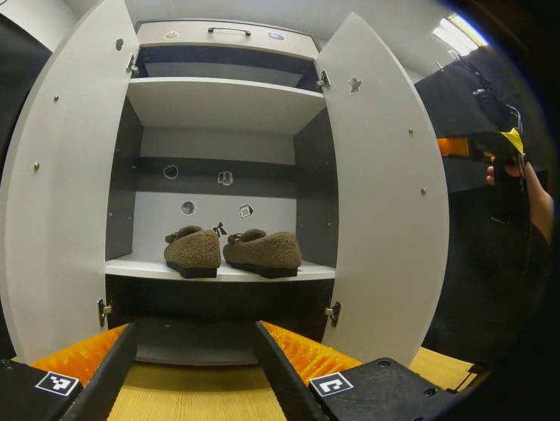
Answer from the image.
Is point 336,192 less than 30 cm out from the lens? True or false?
false
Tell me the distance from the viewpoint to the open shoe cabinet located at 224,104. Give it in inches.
21.3 in
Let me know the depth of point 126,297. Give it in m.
0.497 m
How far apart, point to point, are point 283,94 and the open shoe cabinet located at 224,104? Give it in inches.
5.9 in
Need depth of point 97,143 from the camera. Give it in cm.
29.3 cm
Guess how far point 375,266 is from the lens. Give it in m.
0.395 m
